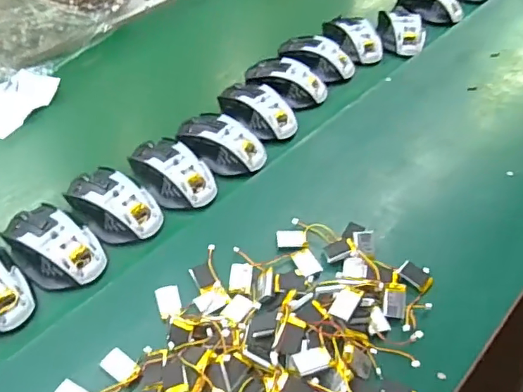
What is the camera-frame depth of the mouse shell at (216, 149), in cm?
60.8
